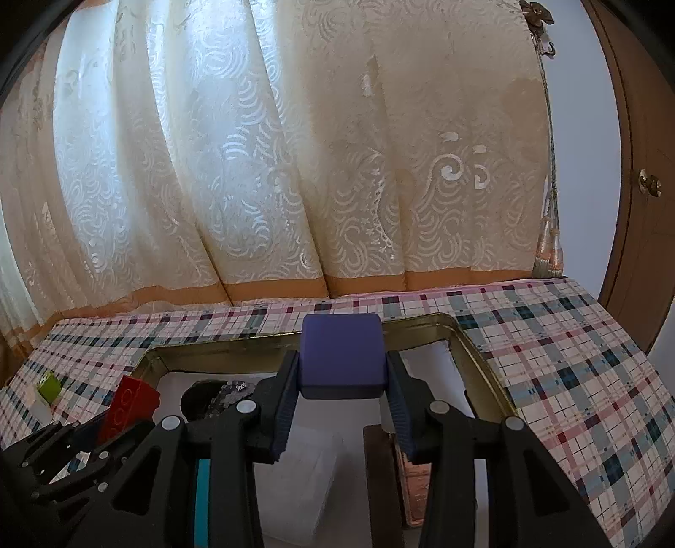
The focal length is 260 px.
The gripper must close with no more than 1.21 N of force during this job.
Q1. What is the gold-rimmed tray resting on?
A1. A checked cloth

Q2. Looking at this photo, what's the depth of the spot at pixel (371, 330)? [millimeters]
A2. 120 millimetres

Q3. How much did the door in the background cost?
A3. Can't tell from the photo

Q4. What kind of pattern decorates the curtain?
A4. It has a swirling, curly pattern.

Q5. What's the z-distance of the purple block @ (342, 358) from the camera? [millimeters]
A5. 110 millimetres

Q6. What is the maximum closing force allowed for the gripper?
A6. 1.21 N

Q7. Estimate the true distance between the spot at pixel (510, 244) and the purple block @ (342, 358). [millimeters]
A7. 303 millimetres

